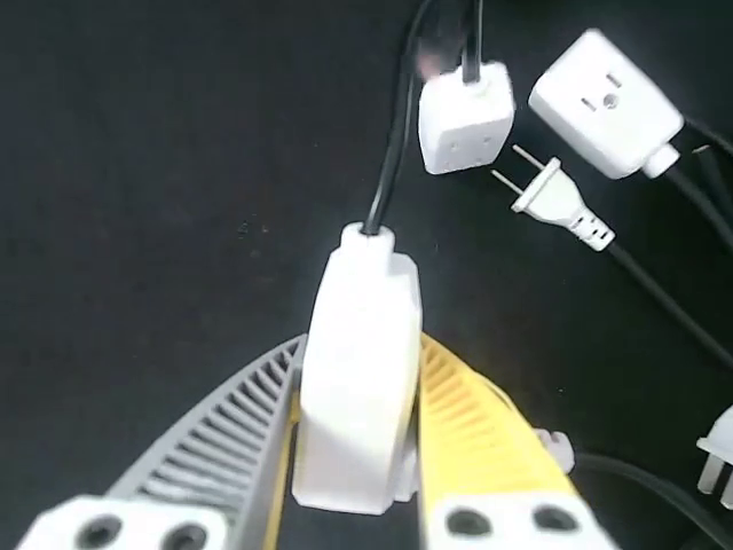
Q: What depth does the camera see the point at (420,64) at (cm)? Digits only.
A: 21.6
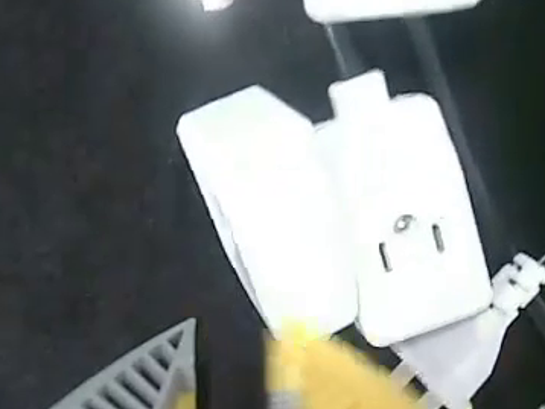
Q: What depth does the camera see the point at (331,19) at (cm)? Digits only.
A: 13.2
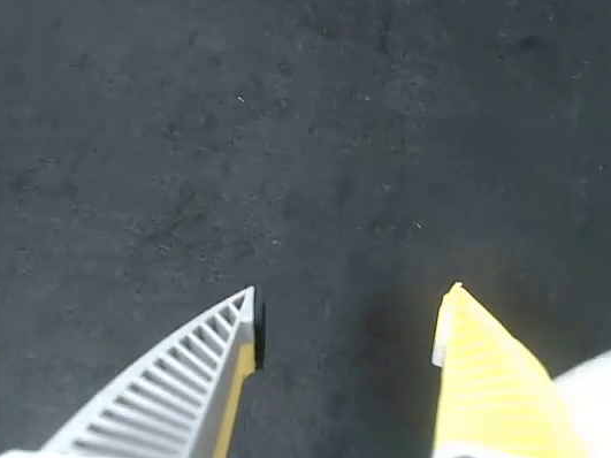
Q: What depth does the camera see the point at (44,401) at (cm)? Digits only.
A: 17.0
